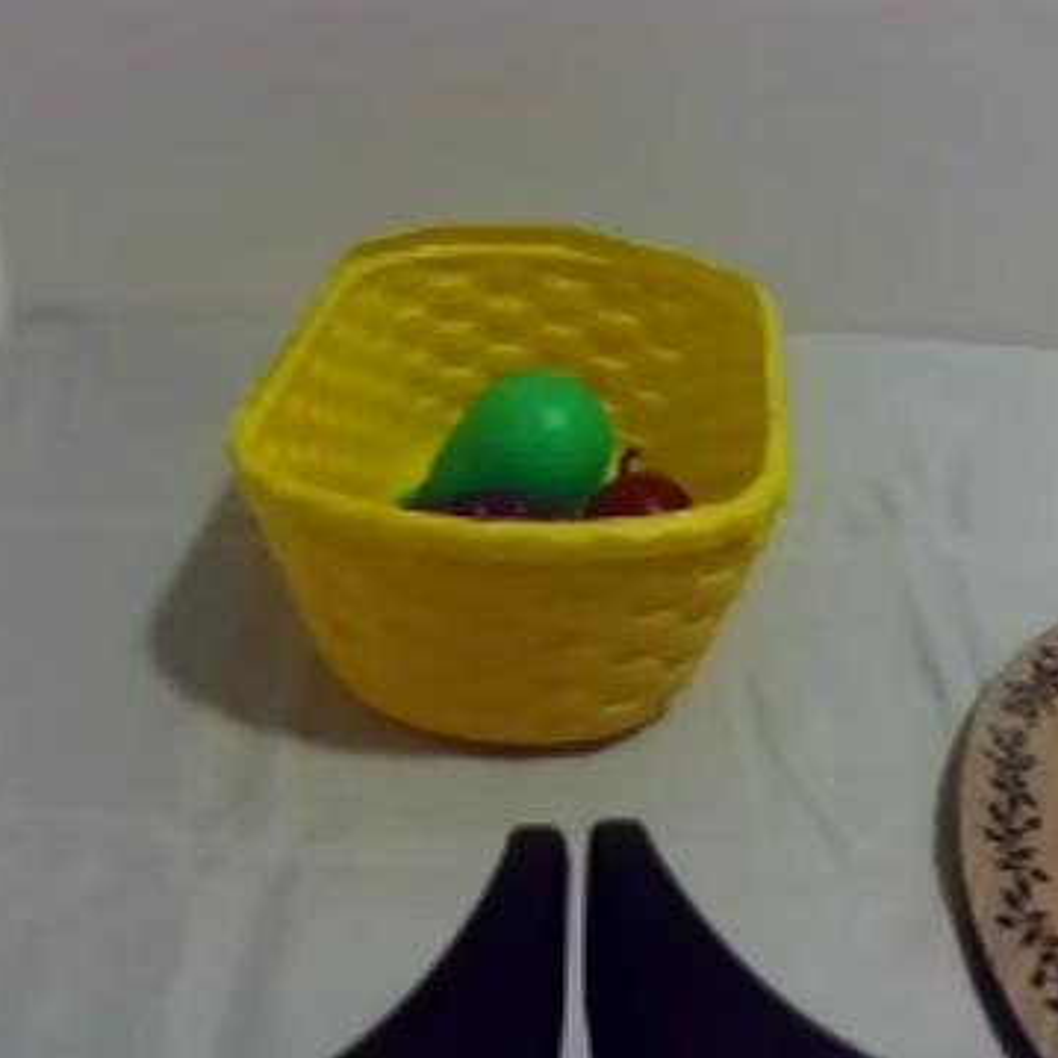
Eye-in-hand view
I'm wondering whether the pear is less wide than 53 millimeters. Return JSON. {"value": false}
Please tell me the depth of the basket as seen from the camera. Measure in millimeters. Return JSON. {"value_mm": 352}
